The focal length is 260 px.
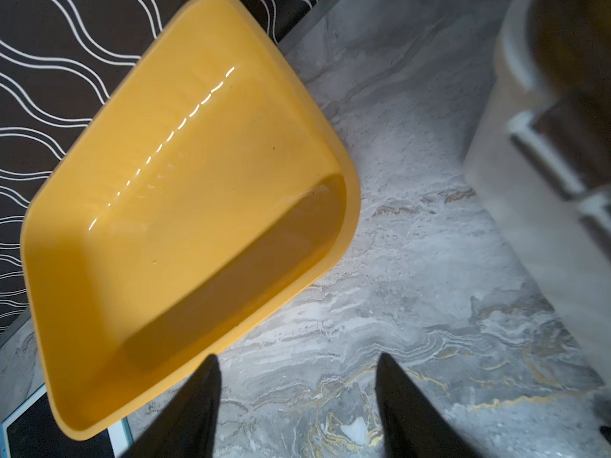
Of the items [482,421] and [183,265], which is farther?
[183,265]

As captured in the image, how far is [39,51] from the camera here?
19.5cm

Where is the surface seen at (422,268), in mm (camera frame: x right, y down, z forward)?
(90, 29, 200)

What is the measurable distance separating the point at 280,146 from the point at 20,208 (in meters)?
0.308

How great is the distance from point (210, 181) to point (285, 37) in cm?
16.0

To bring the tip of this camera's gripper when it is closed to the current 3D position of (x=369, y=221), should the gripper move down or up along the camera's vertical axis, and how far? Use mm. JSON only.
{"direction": "up", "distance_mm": 56}

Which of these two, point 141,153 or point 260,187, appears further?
point 141,153

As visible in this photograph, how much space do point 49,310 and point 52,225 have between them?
0.088 m

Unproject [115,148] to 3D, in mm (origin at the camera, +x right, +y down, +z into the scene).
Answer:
(-200, -79, 266)

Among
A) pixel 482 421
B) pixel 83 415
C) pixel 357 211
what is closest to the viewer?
pixel 357 211

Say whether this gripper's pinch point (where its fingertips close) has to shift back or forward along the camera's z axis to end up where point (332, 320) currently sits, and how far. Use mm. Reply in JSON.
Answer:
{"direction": "forward", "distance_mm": 126}

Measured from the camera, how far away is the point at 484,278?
185mm

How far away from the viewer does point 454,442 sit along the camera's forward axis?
0.062 m

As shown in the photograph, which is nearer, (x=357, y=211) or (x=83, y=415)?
(x=357, y=211)

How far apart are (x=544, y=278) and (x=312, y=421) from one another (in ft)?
0.642

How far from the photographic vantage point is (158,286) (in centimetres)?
28.7

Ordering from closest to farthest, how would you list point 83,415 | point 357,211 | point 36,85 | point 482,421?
point 357,211
point 482,421
point 36,85
point 83,415

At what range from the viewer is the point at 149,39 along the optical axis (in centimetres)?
22.2

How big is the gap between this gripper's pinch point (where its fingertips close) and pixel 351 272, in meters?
0.130

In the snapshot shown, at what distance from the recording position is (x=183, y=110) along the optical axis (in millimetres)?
265

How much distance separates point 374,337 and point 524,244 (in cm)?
11.7

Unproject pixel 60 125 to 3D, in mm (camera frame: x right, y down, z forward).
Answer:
(-236, -93, 241)

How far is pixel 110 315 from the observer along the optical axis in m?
0.299

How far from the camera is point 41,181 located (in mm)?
272

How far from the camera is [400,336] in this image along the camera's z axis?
0.202 meters

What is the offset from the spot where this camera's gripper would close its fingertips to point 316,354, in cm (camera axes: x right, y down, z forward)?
(1.0, 5.2, 12.9)

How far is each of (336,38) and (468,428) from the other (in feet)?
1.035
